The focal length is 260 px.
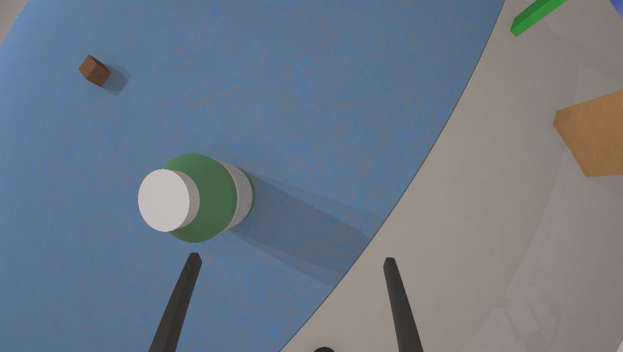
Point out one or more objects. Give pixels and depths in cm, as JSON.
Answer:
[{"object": "bottle", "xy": [196, 197], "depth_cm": 11.9}, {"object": "block", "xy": [94, 70], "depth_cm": 19.5}]

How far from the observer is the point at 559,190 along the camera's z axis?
93.7 cm

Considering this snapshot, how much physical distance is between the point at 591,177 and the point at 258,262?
197.5 cm

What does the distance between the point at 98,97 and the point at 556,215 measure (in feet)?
5.645

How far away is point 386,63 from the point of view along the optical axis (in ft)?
0.767

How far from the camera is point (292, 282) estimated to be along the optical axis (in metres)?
0.220

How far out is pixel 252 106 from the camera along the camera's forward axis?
0.226 meters

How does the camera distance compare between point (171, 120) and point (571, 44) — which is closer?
point (171, 120)

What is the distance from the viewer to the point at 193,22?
0.228 metres

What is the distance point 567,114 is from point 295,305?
1.546 meters

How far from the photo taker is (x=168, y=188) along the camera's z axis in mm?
110

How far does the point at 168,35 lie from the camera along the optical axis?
226 mm

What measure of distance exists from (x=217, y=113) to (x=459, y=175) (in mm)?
958

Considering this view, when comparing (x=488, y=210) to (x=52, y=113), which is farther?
(x=488, y=210)

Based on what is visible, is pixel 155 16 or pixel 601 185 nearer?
pixel 155 16

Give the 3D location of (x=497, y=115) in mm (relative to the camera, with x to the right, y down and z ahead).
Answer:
(830, -270, 932)

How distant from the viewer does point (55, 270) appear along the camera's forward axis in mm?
205

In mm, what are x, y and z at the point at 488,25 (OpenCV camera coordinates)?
(231, -197, 245)
